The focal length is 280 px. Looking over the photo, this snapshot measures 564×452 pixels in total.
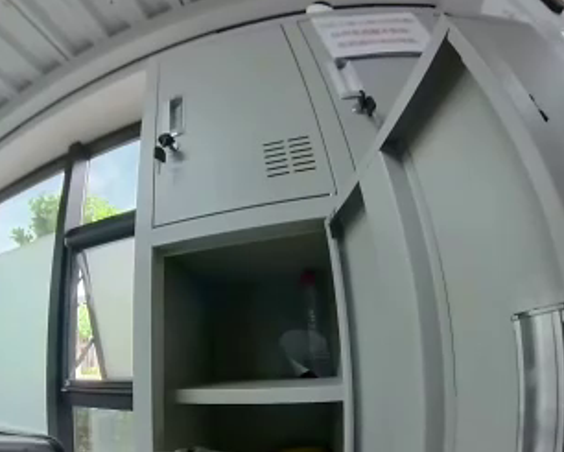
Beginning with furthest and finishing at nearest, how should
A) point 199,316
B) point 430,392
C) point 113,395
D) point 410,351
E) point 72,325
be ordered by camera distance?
point 72,325
point 113,395
point 199,316
point 410,351
point 430,392

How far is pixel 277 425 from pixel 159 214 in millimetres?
541

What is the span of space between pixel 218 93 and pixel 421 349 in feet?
1.578

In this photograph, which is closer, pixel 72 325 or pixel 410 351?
pixel 410 351

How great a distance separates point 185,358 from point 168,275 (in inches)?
5.47

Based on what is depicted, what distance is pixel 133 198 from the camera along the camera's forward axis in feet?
4.551

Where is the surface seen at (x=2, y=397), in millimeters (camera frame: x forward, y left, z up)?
(911, 1674, -956)

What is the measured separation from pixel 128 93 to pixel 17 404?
76.30 inches

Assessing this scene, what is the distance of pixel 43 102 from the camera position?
4.179 feet

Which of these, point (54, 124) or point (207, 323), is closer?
point (207, 323)

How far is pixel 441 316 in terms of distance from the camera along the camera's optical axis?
0.595 ft

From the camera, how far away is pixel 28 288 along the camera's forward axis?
3.926 feet

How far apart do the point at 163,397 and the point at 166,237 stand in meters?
0.226

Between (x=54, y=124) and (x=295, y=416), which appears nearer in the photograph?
(x=295, y=416)

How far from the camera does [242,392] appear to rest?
0.312 m

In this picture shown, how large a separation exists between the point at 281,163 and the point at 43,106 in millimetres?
1749

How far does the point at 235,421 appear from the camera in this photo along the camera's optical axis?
550mm

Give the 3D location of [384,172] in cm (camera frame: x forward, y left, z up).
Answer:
(23.7, -8.2, 4.4)

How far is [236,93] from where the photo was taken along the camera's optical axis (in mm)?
481

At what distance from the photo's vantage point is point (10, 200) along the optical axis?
1520mm

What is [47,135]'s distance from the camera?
1.363m

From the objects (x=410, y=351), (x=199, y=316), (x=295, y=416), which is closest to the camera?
(x=410, y=351)

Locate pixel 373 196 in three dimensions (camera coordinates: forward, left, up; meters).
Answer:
(0.255, -0.078, 0.027)
